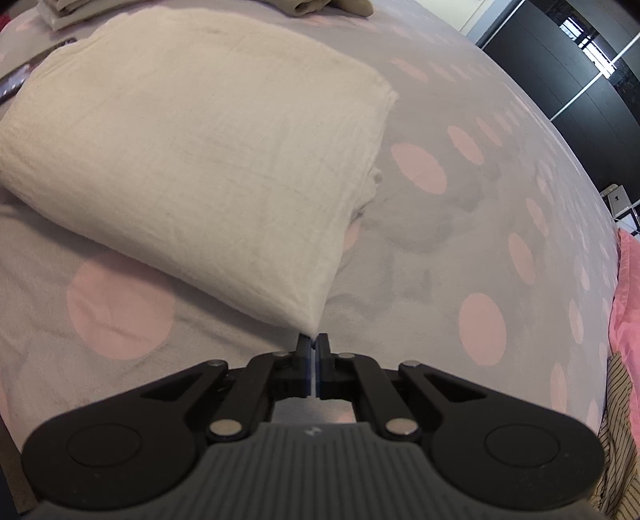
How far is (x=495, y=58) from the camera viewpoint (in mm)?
1517

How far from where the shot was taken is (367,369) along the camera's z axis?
0.298 ft

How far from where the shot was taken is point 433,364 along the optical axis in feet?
0.730

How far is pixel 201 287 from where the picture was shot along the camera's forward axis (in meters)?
0.149

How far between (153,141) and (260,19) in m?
0.378

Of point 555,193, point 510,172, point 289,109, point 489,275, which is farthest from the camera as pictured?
point 555,193

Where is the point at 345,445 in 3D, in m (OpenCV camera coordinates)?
(0.007, 0.034, 0.052)

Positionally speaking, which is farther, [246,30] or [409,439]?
[246,30]

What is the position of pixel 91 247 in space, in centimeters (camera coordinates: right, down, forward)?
(-15.6, -1.8, 17.0)

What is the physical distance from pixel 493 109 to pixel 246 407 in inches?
31.07

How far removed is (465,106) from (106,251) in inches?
24.23

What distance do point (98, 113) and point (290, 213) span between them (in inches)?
6.00

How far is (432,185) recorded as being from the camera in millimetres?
307

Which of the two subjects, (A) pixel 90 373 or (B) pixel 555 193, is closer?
(A) pixel 90 373

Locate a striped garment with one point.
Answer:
(616,440)

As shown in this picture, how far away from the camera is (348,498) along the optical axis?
0.038 m

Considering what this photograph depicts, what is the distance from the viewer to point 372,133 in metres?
0.202

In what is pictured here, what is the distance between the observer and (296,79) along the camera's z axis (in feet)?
0.658
